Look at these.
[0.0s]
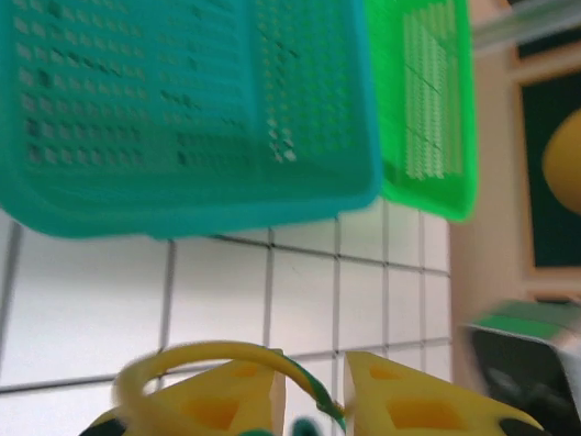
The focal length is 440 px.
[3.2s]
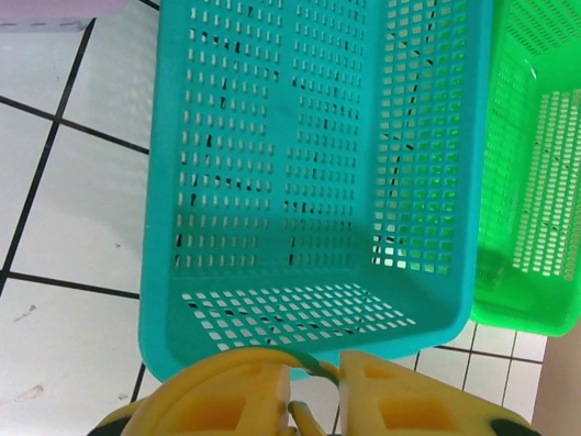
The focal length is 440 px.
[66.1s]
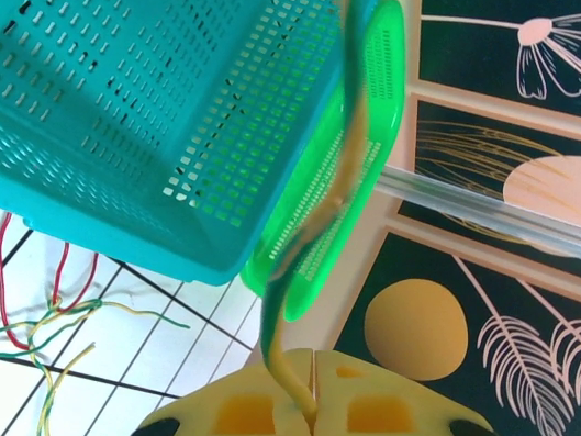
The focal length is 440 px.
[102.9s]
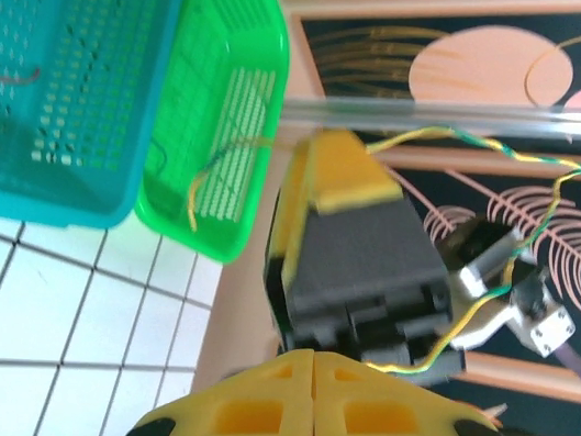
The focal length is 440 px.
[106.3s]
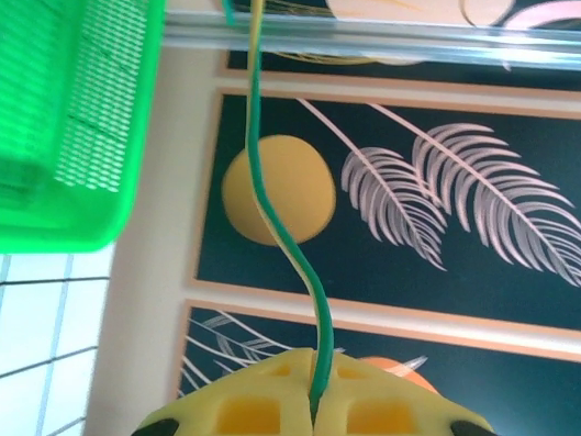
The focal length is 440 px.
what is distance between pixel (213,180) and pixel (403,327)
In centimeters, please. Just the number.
37.4
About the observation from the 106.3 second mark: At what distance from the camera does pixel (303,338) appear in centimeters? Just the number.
66.0
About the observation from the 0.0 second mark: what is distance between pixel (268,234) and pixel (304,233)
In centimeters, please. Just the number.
5.0
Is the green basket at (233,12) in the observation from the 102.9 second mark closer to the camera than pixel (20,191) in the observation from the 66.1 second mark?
no
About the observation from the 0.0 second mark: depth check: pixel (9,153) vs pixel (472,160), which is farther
pixel (472,160)
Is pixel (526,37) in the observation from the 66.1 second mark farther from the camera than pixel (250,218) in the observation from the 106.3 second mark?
no
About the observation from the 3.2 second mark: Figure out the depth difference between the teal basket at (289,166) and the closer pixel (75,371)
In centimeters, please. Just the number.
8.0
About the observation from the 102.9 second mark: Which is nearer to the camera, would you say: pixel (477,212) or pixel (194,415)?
pixel (194,415)
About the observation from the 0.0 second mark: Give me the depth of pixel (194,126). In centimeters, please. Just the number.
33.9
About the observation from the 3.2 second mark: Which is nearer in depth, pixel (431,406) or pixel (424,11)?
pixel (431,406)
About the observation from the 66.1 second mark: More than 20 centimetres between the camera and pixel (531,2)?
yes
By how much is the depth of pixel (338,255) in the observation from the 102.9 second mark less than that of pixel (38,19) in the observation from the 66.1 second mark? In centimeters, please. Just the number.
10.9
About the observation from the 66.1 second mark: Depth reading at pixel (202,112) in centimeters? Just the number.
39.9
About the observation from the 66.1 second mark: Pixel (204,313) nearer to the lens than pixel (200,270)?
no
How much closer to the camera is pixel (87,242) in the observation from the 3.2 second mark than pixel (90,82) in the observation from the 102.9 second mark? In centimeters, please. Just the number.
8.6
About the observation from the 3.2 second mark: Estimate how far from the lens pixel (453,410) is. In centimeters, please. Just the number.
6.6
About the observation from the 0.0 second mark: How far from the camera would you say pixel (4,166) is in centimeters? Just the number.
15.4
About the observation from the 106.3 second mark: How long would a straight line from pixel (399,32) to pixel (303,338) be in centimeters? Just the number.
49.2
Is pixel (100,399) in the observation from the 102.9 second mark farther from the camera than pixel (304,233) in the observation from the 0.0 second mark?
yes
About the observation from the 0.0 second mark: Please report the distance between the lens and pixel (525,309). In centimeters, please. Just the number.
15.2
